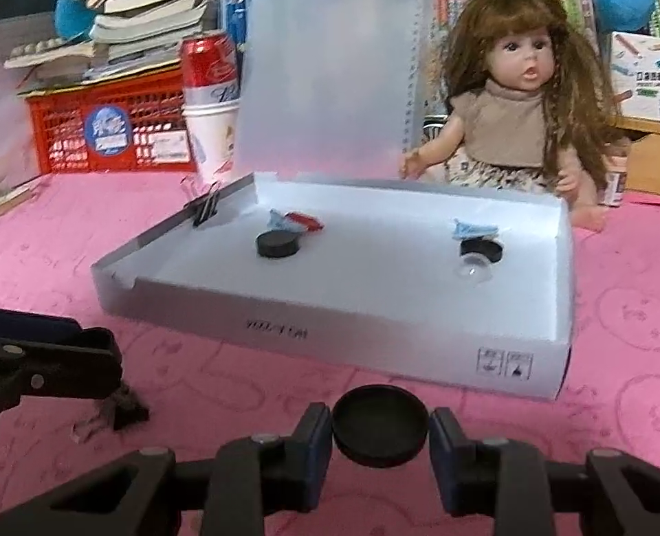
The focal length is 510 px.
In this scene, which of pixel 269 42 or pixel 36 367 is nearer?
pixel 36 367

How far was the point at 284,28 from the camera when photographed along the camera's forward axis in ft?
1.84

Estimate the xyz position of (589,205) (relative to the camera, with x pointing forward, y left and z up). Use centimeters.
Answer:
(42.2, -23.5, 6.0)

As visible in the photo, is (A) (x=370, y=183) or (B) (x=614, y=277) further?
(A) (x=370, y=183)

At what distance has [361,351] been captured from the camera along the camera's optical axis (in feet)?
0.86

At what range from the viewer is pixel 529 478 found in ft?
0.24

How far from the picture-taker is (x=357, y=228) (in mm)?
437

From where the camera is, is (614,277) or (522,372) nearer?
(522,372)

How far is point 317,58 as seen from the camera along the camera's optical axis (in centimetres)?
55.2

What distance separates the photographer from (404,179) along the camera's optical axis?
495 millimetres

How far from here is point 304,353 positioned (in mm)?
278

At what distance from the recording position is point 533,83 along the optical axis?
432 mm

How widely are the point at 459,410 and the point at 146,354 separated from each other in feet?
0.60

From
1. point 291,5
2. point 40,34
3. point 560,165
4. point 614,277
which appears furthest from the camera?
point 40,34

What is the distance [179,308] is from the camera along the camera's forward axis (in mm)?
303

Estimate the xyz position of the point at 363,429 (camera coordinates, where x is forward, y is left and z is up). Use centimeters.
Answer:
(15.2, -1.0, -5.0)

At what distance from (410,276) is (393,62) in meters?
0.28

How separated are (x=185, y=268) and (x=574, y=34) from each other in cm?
41.4

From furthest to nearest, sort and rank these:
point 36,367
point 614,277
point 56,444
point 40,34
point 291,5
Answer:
1. point 40,34
2. point 291,5
3. point 614,277
4. point 56,444
5. point 36,367

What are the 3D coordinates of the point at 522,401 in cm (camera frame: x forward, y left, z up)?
(23.6, -9.5, -6.6)

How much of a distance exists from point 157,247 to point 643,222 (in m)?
0.45

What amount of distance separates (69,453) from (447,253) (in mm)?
295

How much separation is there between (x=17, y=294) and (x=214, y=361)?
0.22 metres
